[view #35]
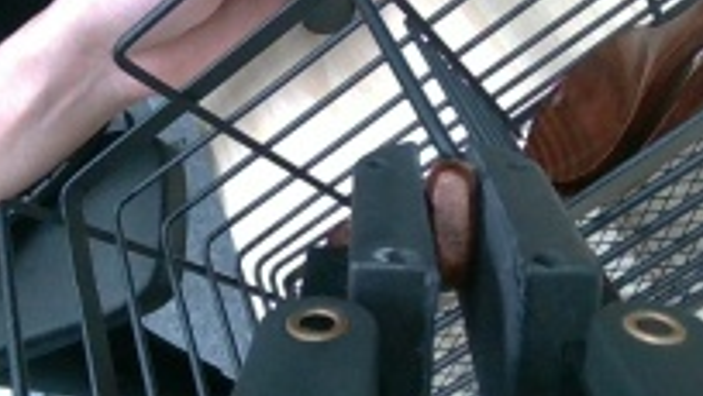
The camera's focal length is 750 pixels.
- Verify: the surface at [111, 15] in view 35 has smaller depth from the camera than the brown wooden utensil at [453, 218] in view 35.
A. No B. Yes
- A.
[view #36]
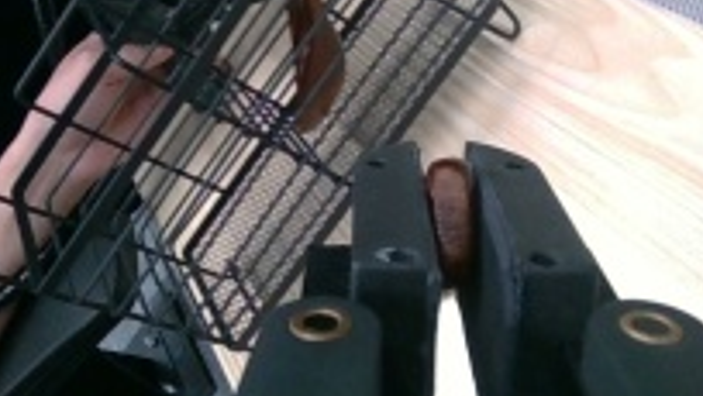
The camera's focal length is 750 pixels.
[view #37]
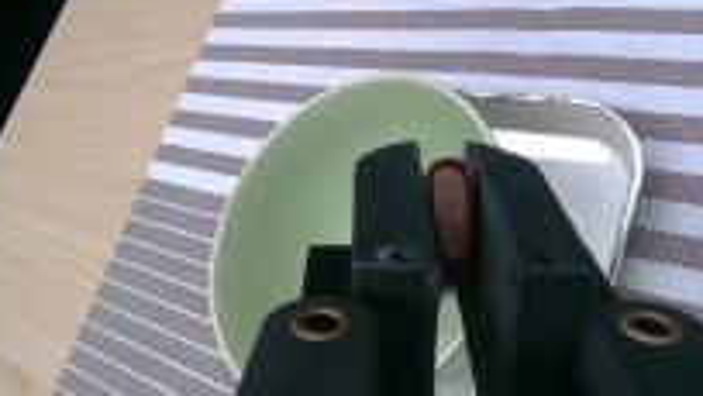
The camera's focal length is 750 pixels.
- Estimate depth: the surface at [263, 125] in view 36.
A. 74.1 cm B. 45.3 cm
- B.
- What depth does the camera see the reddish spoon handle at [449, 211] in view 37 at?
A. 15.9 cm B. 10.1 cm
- B.
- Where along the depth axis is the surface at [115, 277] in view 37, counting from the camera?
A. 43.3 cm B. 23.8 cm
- A.
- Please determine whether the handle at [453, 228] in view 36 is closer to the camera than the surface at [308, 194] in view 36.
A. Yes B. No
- A.
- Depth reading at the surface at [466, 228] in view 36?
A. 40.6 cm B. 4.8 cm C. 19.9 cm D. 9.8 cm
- D.
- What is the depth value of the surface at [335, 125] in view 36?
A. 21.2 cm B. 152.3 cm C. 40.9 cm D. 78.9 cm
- C.
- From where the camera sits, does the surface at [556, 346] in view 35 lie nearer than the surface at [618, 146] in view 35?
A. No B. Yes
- B.
